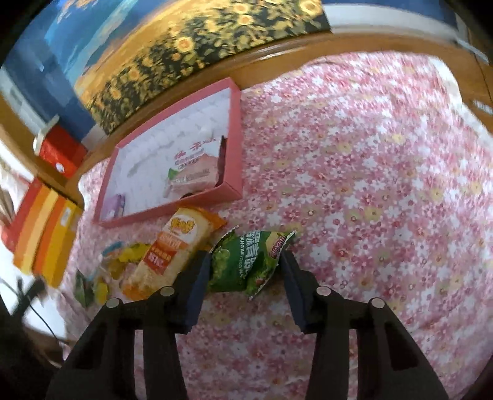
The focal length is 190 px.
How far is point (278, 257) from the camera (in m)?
0.114
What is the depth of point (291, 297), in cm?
8.4
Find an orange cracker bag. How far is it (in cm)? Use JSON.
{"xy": [172, 246], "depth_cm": 14.0}
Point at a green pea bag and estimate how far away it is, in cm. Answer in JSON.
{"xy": [243, 255], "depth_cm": 11.6}
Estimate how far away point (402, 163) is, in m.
0.115
